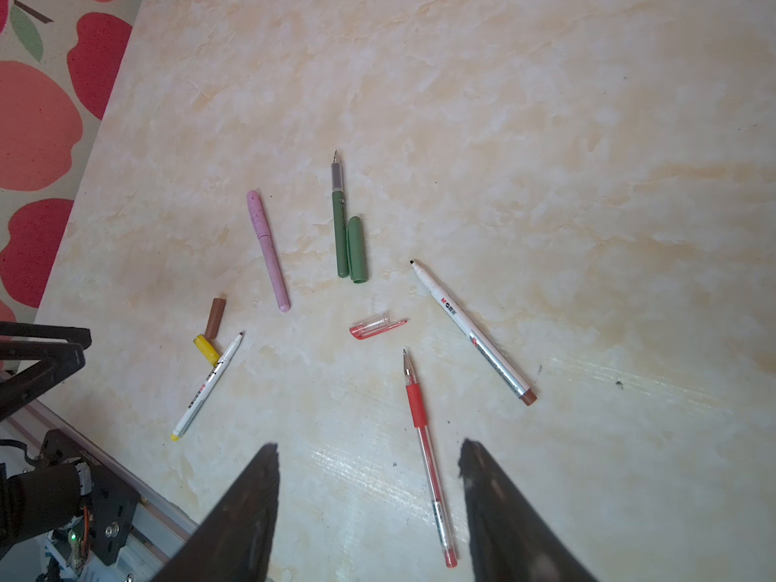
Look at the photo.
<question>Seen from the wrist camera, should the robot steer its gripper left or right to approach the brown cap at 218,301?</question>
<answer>Left.</answer>
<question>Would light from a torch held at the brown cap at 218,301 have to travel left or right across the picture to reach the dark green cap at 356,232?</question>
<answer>Right.</answer>
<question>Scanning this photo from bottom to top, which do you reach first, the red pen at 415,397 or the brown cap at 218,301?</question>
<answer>The red pen.</answer>
